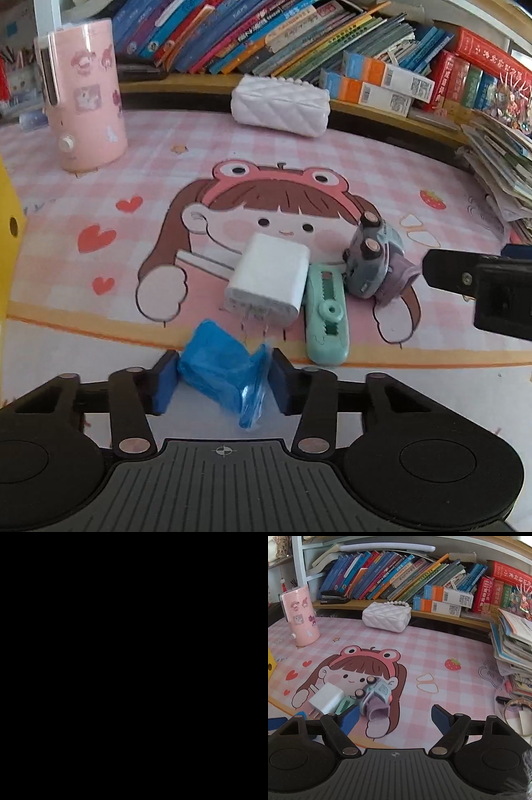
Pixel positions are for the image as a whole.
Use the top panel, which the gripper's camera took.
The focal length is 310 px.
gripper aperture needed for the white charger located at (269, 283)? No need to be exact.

4 centimeters

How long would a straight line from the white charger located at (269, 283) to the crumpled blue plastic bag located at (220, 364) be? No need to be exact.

6 centimeters

